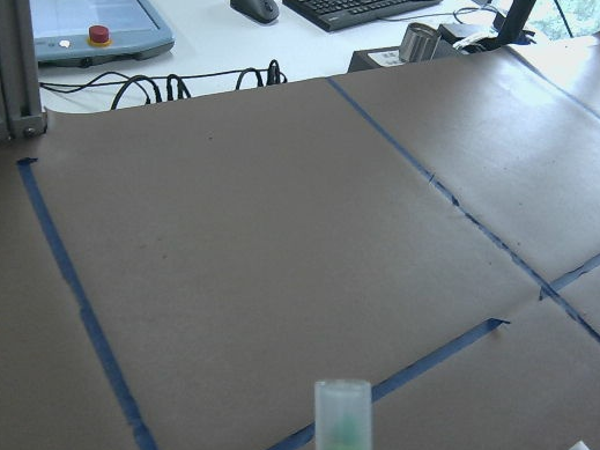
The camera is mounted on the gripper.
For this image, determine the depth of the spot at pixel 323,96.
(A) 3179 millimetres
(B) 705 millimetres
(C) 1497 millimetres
(B)
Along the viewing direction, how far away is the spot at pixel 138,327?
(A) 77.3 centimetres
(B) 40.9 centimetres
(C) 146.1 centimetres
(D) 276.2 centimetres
(B)
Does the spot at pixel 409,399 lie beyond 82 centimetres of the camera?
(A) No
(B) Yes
(A)
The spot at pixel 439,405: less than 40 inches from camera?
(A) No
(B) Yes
(B)
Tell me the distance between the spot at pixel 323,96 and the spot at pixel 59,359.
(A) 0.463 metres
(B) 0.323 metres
(A)
